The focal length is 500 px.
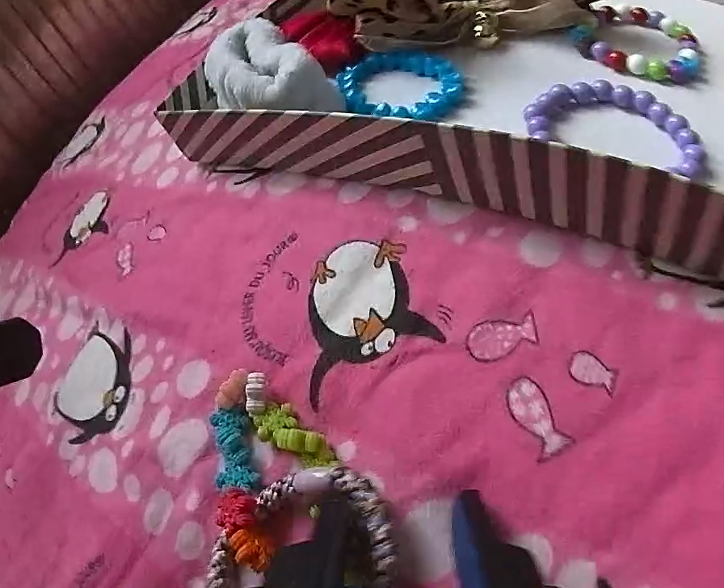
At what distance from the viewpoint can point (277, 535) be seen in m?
0.12

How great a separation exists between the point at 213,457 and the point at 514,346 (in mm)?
96

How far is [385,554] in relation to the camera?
106mm

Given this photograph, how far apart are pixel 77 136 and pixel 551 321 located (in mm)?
366

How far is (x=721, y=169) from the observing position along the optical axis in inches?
5.56

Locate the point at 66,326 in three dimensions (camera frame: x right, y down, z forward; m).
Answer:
(-0.141, 0.010, 0.209)

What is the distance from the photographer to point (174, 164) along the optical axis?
252 millimetres

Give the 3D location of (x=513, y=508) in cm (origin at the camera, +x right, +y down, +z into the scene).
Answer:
(3.7, 5.1, 10.9)

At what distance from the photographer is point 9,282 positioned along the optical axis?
257mm

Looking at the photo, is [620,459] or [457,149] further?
[457,149]

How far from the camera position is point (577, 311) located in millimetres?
133

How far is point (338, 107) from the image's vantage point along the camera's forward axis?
7.76 inches

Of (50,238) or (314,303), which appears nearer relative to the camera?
(314,303)

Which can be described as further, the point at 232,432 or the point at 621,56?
the point at 621,56

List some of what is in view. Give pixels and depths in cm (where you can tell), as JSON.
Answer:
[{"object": "striped silver bracelet", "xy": [362, 518]}, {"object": "multicoloured coiled hair tie", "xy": [257, 453]}, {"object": "striped box", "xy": [467, 162], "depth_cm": 14.4}]

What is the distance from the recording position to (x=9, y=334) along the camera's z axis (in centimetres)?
12.1

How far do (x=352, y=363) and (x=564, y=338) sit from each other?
0.202 ft

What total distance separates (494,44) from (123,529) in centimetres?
26.0
